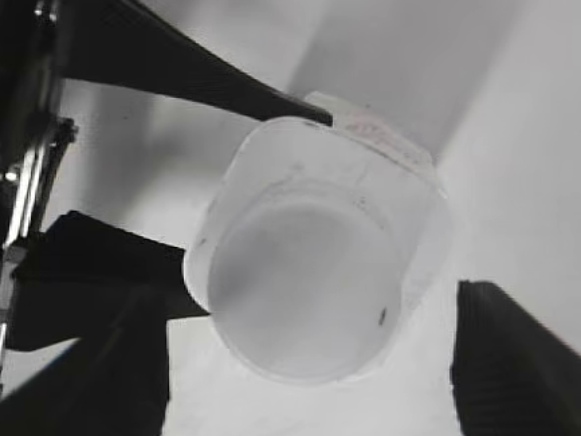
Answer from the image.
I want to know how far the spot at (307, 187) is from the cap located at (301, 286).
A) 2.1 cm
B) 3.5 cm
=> A
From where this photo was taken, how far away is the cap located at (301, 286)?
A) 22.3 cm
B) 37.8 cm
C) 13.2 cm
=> C
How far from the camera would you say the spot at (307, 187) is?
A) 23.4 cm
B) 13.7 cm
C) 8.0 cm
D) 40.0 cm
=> B
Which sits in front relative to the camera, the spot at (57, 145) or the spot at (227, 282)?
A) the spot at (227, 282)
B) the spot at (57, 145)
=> A
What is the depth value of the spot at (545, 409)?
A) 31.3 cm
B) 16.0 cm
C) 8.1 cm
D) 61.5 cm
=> C
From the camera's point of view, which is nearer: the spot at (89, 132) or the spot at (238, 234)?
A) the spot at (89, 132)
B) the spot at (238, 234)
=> B
